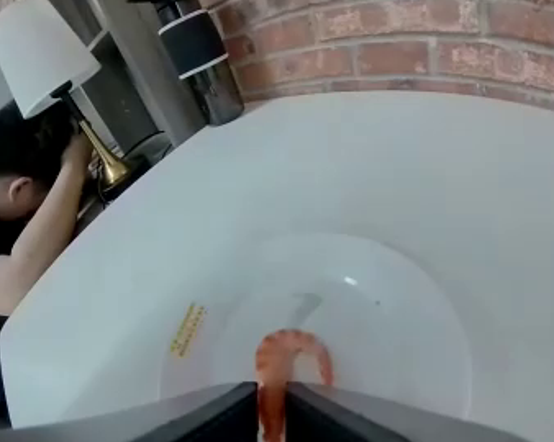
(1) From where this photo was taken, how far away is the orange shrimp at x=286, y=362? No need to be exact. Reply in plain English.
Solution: Approximately 11 centimeters.
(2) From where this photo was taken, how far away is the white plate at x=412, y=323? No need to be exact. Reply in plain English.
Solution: Approximately 10 centimeters.
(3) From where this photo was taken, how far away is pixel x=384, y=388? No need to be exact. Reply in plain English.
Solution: Approximately 8 centimeters.
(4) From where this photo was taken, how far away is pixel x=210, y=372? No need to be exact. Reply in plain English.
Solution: Approximately 11 centimeters.
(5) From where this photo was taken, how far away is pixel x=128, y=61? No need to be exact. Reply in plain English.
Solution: Approximately 39 centimeters.
